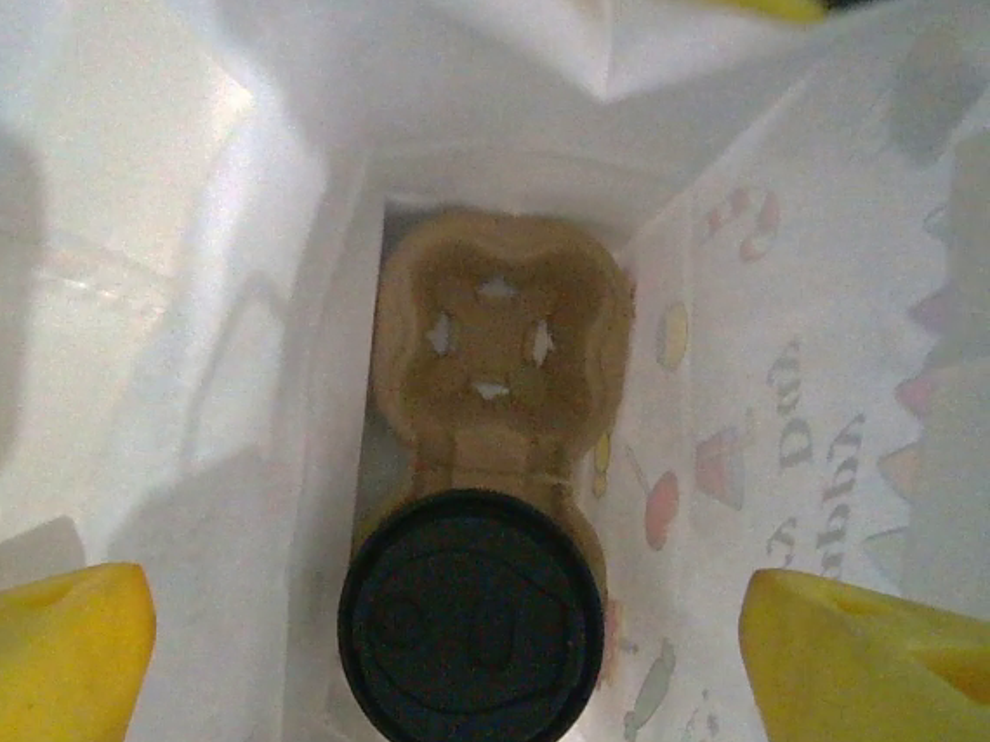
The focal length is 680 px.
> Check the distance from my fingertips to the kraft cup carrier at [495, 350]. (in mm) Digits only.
235
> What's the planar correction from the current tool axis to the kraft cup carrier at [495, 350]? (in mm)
right: 24, down: 71
